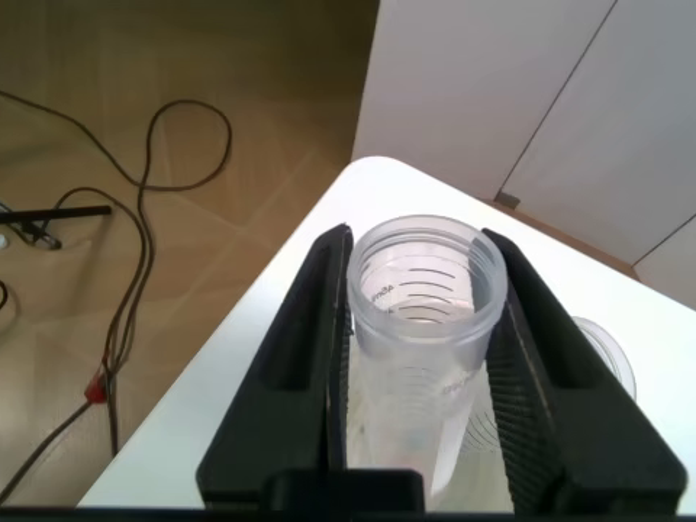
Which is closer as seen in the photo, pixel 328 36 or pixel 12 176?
pixel 12 176

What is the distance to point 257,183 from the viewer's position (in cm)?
121.5

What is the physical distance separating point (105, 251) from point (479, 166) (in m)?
0.900

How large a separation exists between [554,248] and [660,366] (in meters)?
0.086

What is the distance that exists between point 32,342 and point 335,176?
0.774m

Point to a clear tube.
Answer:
[422, 341]

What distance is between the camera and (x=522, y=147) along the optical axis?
1072 mm

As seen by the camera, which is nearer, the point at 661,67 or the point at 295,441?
the point at 295,441

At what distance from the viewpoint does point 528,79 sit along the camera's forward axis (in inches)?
36.19

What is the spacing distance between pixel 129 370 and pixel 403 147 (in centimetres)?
77.2

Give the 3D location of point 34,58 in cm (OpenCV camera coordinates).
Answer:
(-89.0, -57.5, 135.4)

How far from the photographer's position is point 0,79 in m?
1.301

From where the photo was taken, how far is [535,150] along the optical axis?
3.505 feet

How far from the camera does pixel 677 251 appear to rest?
3.453 feet

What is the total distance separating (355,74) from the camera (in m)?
1.460

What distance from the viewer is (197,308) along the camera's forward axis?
1.035 meters

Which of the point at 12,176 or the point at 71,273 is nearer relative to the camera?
the point at 71,273

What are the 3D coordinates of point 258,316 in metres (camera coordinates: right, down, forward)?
(-0.044, 0.028, 0.235)
